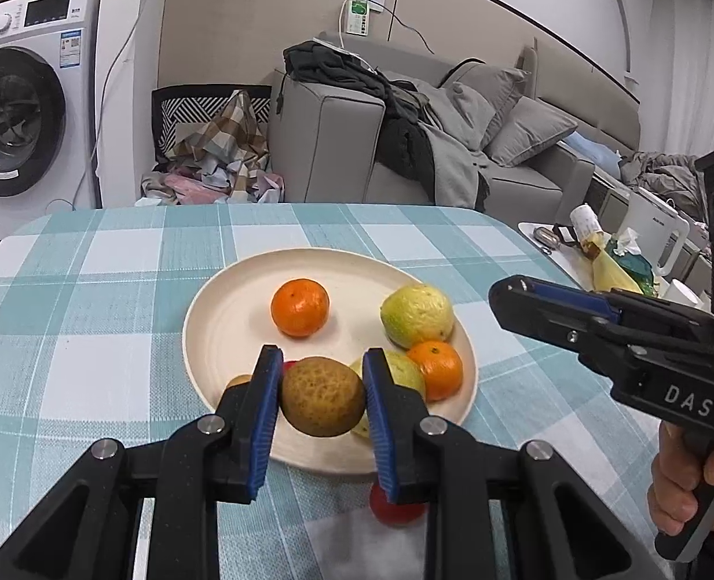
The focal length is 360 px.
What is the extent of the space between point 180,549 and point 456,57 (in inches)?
79.61

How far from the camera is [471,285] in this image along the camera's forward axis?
365mm

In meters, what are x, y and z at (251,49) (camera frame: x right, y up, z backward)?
(-0.431, 1.022, -1.214)

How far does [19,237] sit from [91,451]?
0.363 m

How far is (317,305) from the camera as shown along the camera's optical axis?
23.7cm

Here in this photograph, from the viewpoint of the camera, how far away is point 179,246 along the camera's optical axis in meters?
0.307

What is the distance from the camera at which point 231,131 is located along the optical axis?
50.21 inches

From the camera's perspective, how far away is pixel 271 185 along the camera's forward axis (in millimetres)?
1153

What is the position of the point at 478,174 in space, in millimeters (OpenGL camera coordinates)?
(423, 386, -1125)

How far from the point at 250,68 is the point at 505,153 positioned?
1.154 metres

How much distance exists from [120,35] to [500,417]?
1158 millimetres

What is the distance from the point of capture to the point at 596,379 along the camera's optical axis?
11.18 inches

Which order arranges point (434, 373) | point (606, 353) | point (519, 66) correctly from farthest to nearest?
point (519, 66) → point (434, 373) → point (606, 353)

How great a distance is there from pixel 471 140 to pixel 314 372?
130.3cm

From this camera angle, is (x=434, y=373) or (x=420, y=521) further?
(x=434, y=373)

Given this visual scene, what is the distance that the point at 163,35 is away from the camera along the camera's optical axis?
102.0cm

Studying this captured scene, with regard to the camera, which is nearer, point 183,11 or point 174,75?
point 183,11

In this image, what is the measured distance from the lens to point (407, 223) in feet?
1.469

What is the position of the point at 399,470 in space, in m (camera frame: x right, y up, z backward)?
(0.011, -0.041, -0.074)

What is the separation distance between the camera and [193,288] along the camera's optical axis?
0.882ft

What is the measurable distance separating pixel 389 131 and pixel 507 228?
1.826ft

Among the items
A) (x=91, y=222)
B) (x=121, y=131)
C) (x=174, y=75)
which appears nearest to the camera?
(x=91, y=222)

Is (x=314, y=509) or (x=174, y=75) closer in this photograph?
(x=314, y=509)
